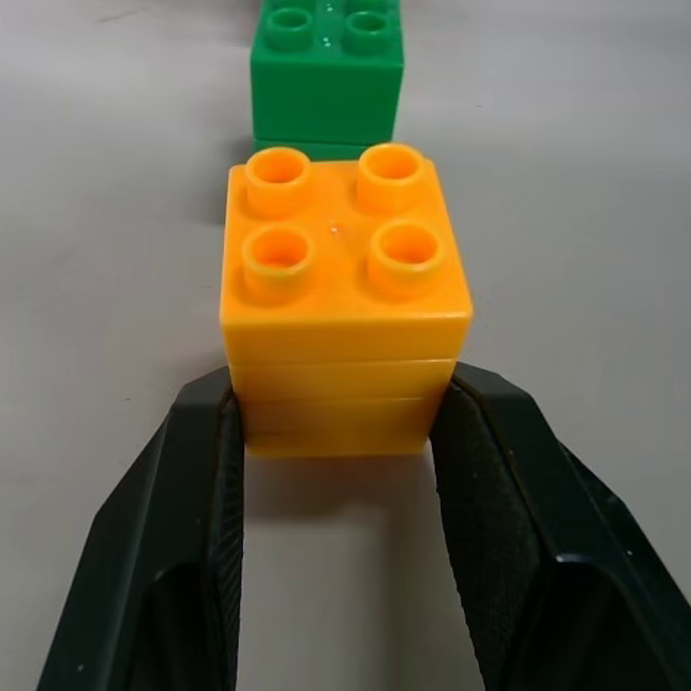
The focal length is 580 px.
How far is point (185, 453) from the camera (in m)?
0.072
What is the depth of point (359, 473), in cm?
9.8
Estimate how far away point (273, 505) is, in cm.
9.6
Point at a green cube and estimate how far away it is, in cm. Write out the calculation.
Position in the image: (327, 57)
Edges: (251, 73), (401, 73)
Apparent span = 401 - 251 = 150 px
True span ≈ 3.1 cm
Distance from the camera = focal length × true span / apparent span = 580 × 3.1 / 150 = 12.0 cm
